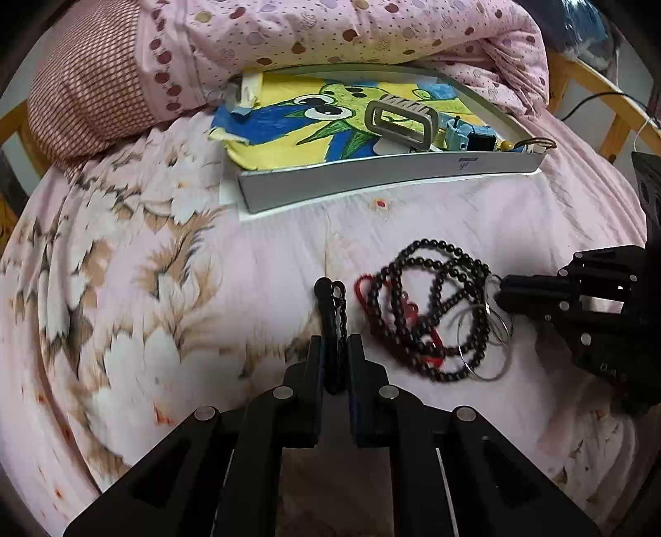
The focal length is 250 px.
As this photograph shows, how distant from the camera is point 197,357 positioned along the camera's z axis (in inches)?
4.33

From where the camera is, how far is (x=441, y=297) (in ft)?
0.43

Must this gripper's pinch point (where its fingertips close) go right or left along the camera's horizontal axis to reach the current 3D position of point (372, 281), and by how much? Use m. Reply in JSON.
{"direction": "right", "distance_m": 0.022}

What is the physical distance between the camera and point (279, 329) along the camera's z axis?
0.12m

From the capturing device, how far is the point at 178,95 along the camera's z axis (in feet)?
0.65

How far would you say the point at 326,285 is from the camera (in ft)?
0.43

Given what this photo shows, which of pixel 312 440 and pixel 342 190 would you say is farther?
pixel 342 190

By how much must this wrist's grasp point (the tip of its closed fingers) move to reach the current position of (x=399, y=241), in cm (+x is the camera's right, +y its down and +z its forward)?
(4.2, -5.7, 2.1)

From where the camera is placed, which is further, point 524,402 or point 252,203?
point 252,203

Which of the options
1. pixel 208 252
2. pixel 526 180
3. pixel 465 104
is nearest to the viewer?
pixel 208 252

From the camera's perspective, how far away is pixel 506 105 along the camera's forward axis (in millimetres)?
284

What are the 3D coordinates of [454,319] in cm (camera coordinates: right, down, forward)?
(6.6, 2.2, 12.5)

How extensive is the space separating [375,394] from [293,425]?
29 mm

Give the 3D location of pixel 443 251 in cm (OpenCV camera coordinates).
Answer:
(7.0, -1.7, 14.8)

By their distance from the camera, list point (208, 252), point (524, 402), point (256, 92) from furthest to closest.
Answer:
point (256, 92), point (208, 252), point (524, 402)

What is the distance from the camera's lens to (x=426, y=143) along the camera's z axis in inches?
6.91

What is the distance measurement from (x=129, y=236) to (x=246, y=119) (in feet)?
0.54

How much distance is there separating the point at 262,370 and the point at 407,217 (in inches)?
5.08

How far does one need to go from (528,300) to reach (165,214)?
9.92 inches

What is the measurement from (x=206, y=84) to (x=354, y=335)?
0.32 meters

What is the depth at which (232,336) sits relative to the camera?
11.7 centimetres

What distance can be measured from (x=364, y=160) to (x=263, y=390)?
5.69 inches

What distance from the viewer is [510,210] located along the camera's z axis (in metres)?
0.17

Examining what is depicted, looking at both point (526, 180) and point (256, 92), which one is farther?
point (256, 92)

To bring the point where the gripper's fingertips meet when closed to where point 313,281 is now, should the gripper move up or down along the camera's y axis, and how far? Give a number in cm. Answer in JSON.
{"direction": "up", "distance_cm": 3.3}

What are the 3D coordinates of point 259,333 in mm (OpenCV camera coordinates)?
(-35, 27, 119)

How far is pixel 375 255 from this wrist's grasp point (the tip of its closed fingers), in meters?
0.06
